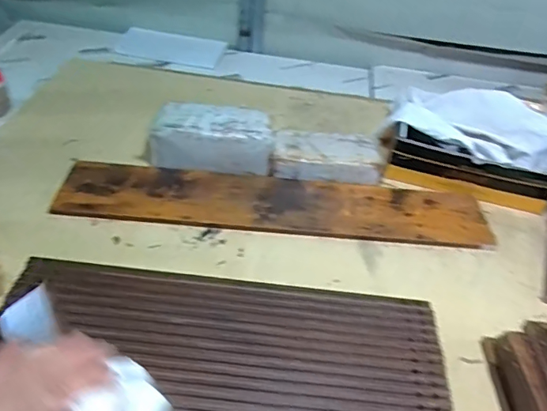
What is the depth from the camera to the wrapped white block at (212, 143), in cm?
90.2
